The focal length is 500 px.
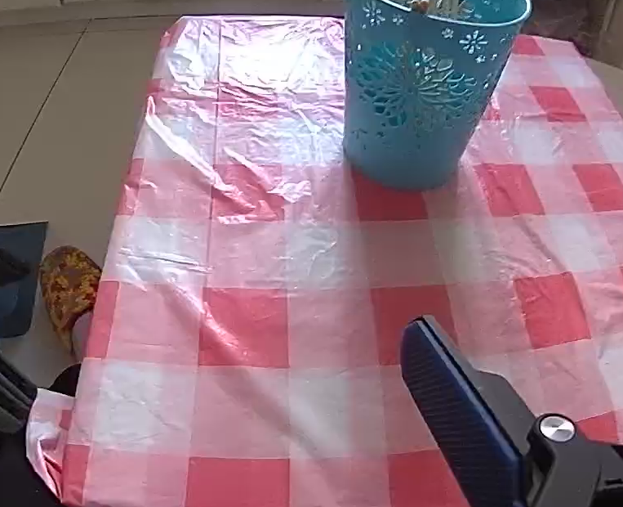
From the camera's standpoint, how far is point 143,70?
1135 mm

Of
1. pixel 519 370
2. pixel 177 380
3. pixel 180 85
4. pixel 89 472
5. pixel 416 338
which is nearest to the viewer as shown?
pixel 416 338

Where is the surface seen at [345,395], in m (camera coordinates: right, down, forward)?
(0.023, 0.085, 0.294)

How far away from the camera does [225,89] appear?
1.456 ft

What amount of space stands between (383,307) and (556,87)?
1.148ft

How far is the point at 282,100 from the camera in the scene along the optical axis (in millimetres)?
443

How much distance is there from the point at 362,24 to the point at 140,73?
3.269ft

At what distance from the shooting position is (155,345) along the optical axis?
29.7cm

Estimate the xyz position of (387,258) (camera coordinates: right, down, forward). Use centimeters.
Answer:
(5.4, 0.5, 35.6)

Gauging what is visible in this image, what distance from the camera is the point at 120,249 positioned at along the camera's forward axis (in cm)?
33.3

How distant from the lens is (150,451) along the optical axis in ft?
0.843

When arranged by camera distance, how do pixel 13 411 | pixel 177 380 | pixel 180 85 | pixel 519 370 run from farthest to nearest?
1. pixel 13 411
2. pixel 180 85
3. pixel 519 370
4. pixel 177 380

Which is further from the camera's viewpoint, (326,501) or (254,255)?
(254,255)

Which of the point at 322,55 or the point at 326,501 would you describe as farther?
the point at 322,55

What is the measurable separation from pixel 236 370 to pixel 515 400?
0.225 meters

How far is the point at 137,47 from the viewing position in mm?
1191

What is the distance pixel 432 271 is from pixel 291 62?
0.846ft

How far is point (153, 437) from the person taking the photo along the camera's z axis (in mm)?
262

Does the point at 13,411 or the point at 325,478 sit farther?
the point at 13,411

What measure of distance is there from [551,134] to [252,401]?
0.374m

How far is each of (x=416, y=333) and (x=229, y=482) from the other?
0.186 m

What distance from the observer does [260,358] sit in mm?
301

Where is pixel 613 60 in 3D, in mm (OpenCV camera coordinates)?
(809, -439, 1058)
